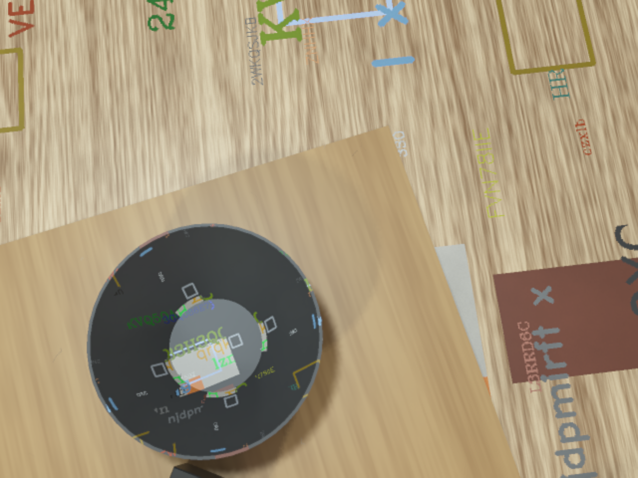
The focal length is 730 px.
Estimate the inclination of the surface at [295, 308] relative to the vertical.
39 deg
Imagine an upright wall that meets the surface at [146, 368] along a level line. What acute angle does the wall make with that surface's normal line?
49 deg
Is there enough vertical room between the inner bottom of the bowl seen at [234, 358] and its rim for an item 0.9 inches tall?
Yes
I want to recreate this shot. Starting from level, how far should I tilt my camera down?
76 deg
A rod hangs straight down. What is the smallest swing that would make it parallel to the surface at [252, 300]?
41 deg
